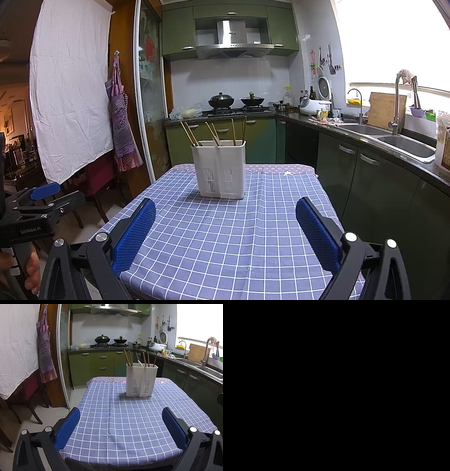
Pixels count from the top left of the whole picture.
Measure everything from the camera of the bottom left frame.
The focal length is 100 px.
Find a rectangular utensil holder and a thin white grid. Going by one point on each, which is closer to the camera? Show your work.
Rectangular utensil holder: pixel (141, 380), depth ≈ 46.0 cm
Thin white grid: pixel (129, 420), depth ≈ 35.0 cm
Compare the depths: 35.0 < 46.0
Closer to the camera: thin white grid
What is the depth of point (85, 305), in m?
1.44
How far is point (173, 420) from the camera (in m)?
0.08
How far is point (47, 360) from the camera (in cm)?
97.6
